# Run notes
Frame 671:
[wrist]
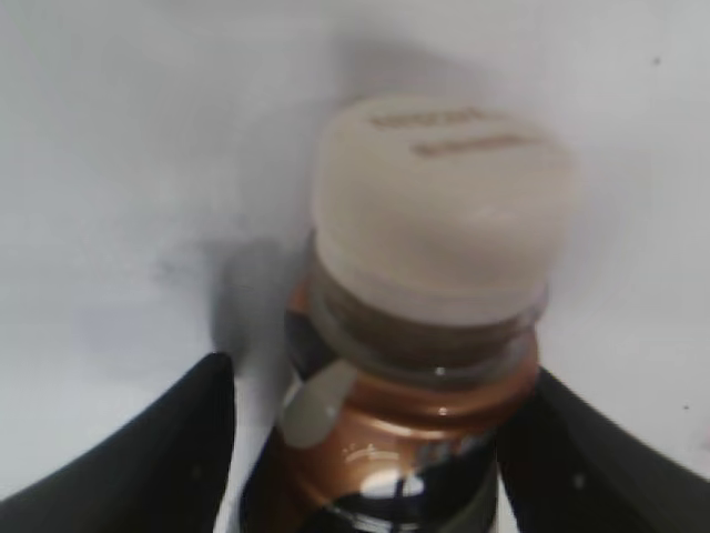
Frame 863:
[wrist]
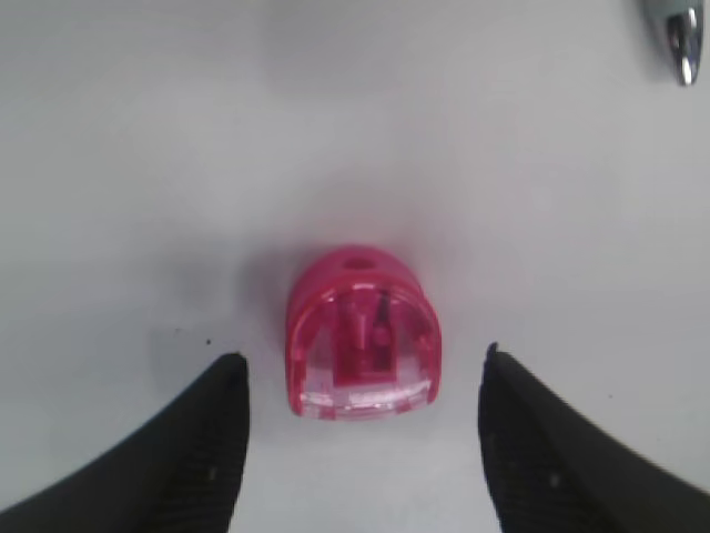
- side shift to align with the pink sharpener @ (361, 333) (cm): left: 0.1
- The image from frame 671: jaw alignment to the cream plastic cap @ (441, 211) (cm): right: 1.2, up: 4.7
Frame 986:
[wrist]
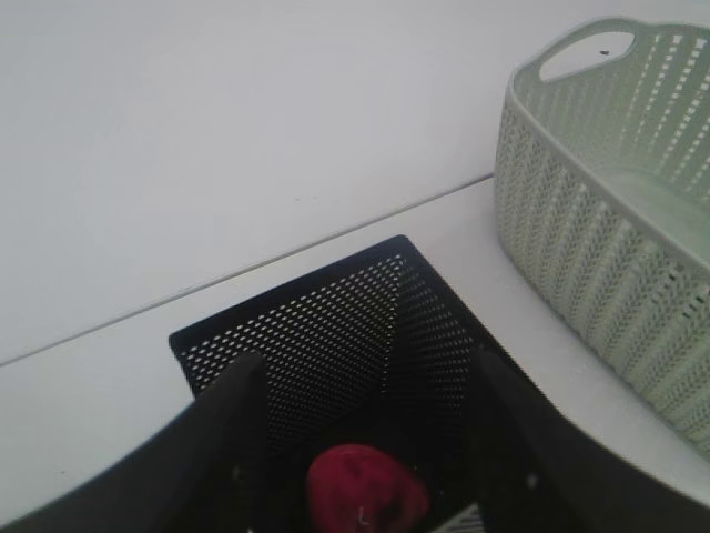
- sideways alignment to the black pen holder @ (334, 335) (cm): left: 1.0
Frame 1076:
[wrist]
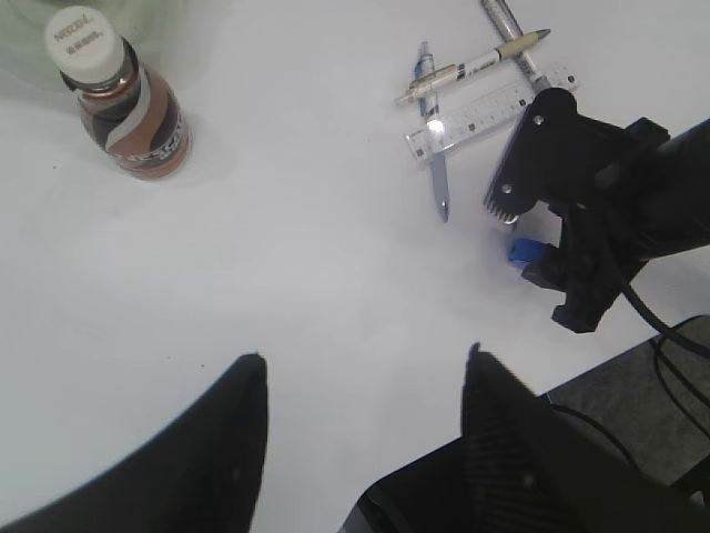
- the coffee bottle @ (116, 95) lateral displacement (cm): left: 12.6
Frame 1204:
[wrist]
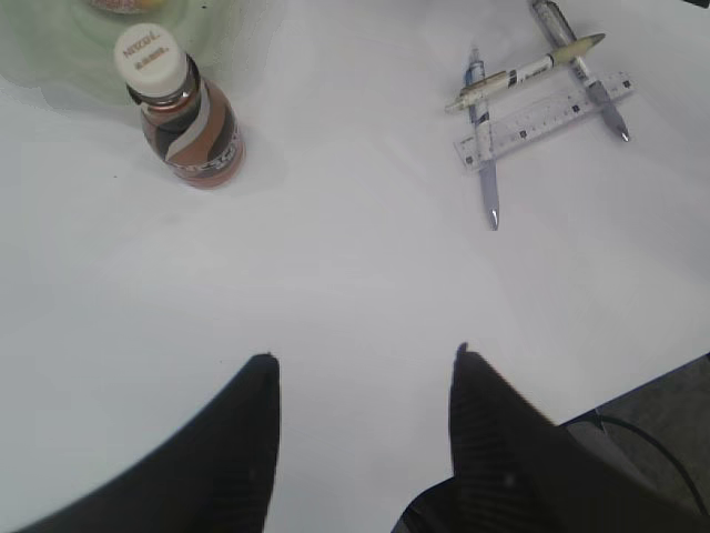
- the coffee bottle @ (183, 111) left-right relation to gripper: left
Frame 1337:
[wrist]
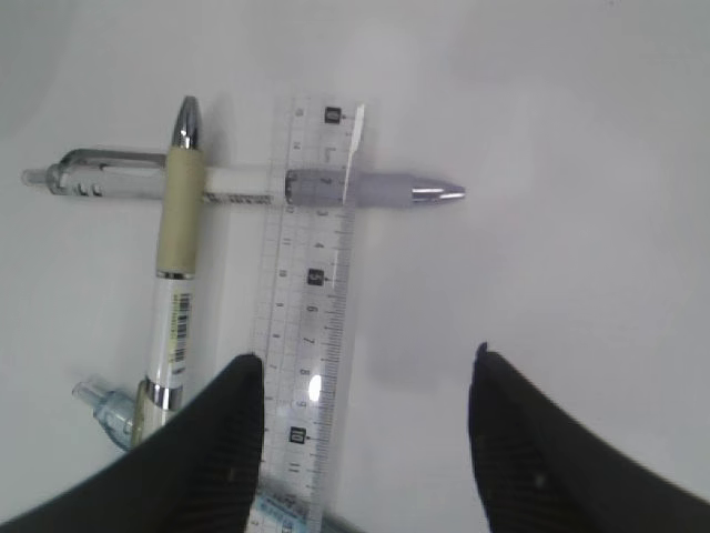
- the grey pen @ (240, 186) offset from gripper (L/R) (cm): left: 4.0
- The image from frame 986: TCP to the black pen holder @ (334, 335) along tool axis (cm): 5.2
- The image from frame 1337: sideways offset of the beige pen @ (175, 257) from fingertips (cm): left: 5.7
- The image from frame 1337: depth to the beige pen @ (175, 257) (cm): 16.5
